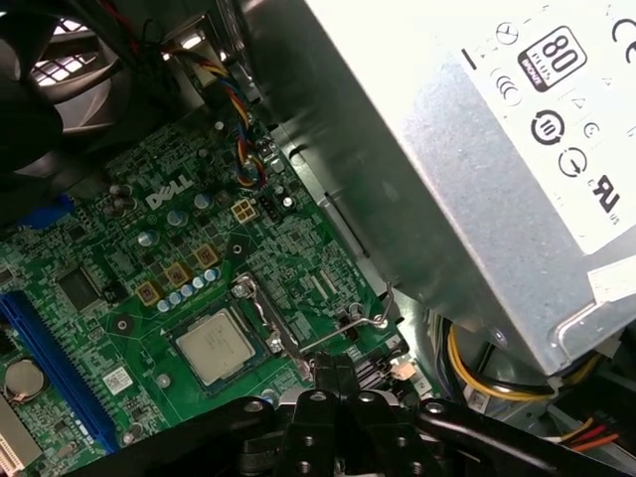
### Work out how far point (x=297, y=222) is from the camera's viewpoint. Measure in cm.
Roughly 21.5 cm.

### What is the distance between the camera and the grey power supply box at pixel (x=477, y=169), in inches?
Roughly 2.9 in.

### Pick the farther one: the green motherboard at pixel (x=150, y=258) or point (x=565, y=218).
The green motherboard at pixel (x=150, y=258).

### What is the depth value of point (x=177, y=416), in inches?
Roughly 8.5 in.

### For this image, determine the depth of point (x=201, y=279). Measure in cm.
Roughly 20.6 cm.

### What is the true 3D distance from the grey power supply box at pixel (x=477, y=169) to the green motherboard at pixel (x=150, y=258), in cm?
Roughly 18.4 cm.

